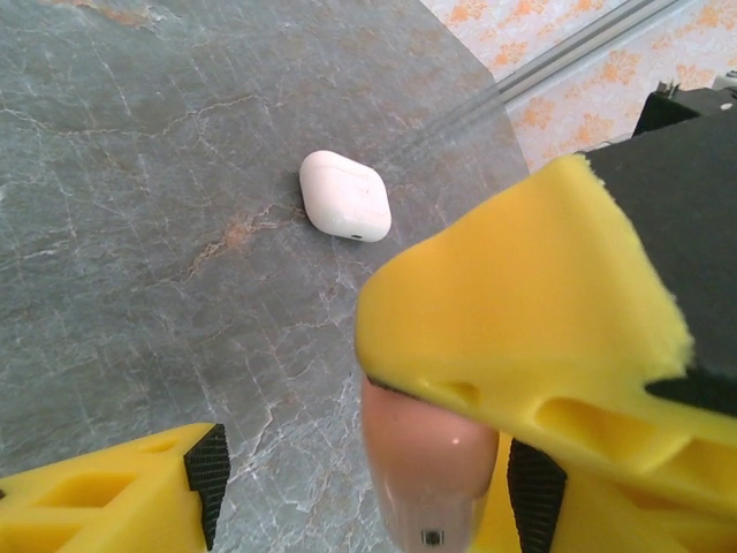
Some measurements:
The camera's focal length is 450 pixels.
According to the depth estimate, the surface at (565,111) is 70.3 cm from the camera.
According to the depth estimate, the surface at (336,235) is 23.6 cm from the camera.
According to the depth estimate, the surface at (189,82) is 20.0 cm from the camera.
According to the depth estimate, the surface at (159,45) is 19.4 cm from the camera.
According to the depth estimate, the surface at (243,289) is 18.4 cm from the camera.
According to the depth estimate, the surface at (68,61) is 15.8 cm from the camera.
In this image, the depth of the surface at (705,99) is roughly 12.4 cm.
